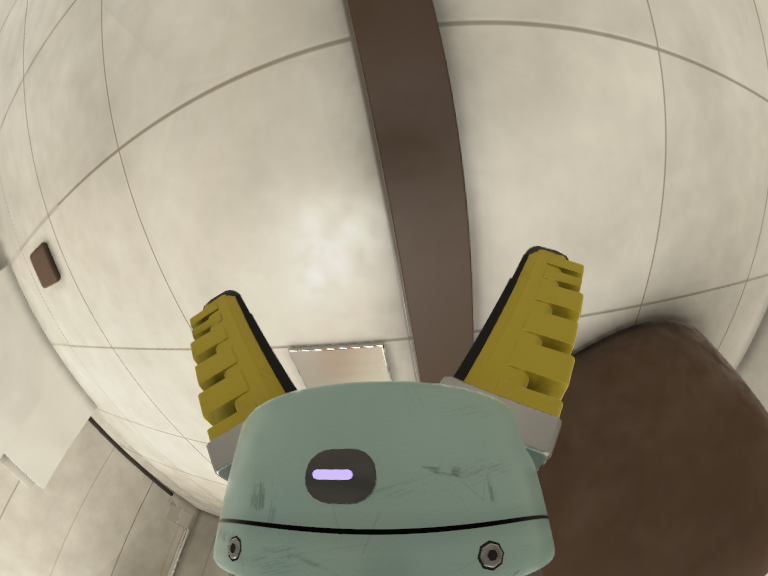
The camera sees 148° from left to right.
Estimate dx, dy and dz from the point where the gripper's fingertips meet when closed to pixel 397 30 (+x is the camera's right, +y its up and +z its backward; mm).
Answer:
(11, 184, -34)

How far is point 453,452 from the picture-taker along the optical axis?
0.037m

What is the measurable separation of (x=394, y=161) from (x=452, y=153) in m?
0.043

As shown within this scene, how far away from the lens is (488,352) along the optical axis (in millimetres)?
68

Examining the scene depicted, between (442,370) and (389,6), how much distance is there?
334 mm

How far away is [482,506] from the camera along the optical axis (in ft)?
0.100

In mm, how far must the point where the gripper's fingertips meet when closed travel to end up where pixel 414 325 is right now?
165

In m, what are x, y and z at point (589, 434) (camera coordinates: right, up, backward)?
(0.208, -0.148, -0.225)

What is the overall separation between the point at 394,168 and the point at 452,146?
46 mm

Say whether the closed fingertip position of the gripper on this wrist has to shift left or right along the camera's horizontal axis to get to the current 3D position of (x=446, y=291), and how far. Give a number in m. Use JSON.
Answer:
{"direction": "right", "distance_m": 0.056}

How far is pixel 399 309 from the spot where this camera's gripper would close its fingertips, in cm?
18.9

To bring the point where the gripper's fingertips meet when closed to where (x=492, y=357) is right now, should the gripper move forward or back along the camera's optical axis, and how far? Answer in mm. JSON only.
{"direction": "back", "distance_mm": 52}

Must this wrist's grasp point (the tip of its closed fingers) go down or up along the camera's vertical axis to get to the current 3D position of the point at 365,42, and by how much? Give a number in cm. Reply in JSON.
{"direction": "up", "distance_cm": 17.7}

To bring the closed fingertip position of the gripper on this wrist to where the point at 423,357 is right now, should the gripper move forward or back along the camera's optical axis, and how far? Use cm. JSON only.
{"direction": "forward", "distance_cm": 17.9}

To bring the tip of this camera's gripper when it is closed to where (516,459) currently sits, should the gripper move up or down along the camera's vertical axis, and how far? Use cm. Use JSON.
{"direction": "down", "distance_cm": 2.4}

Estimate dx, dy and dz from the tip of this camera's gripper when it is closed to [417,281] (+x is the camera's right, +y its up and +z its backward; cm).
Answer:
(3.0, 1.0, -13.5)

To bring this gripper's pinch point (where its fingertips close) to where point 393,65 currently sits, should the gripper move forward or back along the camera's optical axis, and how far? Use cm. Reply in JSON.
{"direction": "forward", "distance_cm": 4.9}

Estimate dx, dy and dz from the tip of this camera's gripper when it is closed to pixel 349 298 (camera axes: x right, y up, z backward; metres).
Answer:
(-0.034, -0.006, -0.186)

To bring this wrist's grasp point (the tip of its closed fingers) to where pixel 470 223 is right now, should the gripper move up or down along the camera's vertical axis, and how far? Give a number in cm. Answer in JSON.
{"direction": "up", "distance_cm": 6.2}

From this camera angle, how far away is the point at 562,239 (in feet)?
0.819
